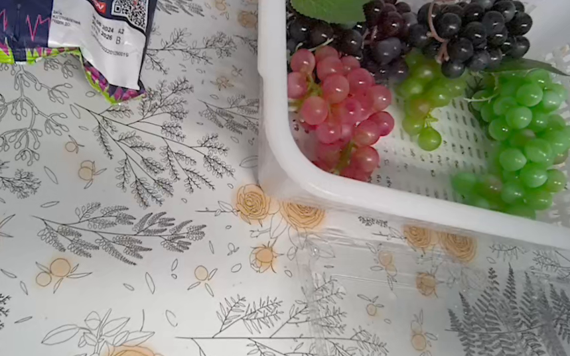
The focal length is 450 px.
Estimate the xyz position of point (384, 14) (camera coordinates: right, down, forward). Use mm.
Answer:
(79, -128, 389)

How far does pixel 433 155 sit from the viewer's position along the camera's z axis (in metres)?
0.430

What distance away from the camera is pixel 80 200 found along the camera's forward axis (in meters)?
0.274

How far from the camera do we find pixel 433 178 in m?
0.420

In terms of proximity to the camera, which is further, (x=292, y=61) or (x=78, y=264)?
(x=292, y=61)

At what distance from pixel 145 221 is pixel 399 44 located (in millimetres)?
250

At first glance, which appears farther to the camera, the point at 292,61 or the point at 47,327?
the point at 292,61

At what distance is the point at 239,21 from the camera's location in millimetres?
389

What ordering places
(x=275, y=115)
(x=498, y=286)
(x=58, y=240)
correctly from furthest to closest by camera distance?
1. (x=498, y=286)
2. (x=58, y=240)
3. (x=275, y=115)

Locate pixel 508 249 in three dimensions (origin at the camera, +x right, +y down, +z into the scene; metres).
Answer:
(0.192, 0.059, 0.436)

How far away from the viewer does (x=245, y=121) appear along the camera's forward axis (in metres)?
0.355

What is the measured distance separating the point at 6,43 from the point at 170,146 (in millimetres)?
124

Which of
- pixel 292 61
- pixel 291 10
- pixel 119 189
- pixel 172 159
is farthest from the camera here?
pixel 291 10

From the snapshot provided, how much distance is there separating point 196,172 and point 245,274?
76 millimetres

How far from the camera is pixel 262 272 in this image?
0.316 m

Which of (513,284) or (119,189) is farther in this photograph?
(513,284)

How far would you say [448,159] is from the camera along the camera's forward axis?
17.16 inches

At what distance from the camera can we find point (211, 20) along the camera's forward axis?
1.231ft

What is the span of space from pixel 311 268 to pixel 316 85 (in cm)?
12.7

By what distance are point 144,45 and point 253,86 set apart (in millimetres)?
98

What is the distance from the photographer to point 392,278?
0.366 m

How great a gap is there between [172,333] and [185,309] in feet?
0.054

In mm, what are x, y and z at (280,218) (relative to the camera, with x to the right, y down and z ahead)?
(-6, 28, 339)
